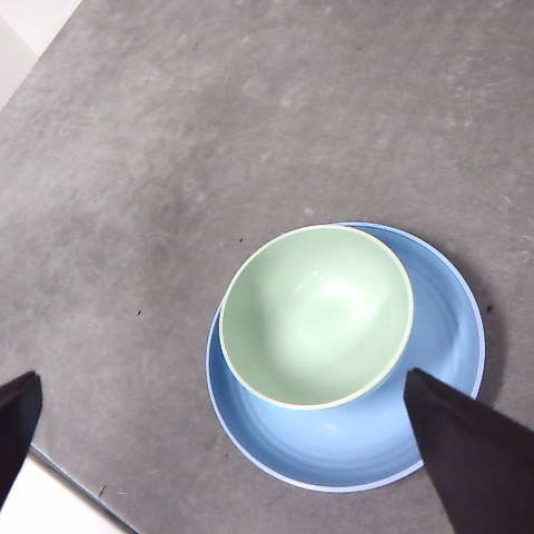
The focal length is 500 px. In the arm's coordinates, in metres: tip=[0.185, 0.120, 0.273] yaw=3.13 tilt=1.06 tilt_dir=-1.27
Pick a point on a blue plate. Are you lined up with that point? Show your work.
Blue plate: at (356, 445)
Spot straight below the gripper: (420, 525)
Offset right in the image ≈ -0.030 m
Offset up in the image ≈ 0.050 m
Image right, in the arm's axes = (cos(yaw), sin(yaw)) = (cos(3.13), sin(3.13)) = (-1.000, 0.012)
Image up, in the arm's axes = (-sin(yaw), cos(yaw)) = (-0.012, -1.000)
Move = offset right × image right + offset up × image up = -0.030 × (-1.000, 0.012) + 0.050 × (-0.012, -1.000) = (0.029, -0.050) m
Goal = tip + move = (0.185, 0.120) + (0.029, -0.050) = (0.214, 0.070) m
Length of the move = √(0.029² + (-0.050)²) = 0.058 m
Lined up (within 0.02 m)? 0.058 ≥ 0.02, so no
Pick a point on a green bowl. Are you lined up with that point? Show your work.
Green bowl: at (317, 322)
Spot straight below the gripper: (420, 525)
Offset right in the image ≈ -0.045 m
Offset up in the image ≈ 0.143 m
Image right, in the arm's axes = (cos(yaw), sin(yaw)) = (cos(3.13), sin(3.13)) = (-1.000, 0.012)
Image up, in the arm's axes = (-sin(yaw), cos(yaw)) = (-0.012, -1.000)
Move = offset right × image right + offset up × image up = -0.045 × (-1.000, 0.012) + 0.143 × (-0.012, -1.000) = (0.043, -0.144) m
Goal = tip + move = (0.185, 0.120) + (0.043, -0.144) = (0.228, -0.024) m
Length of the move = √(0.043² + (-0.144)²) = 0.150 m
Lined up (within 0.02 m)? 0.150 ≥ 0.02, so no
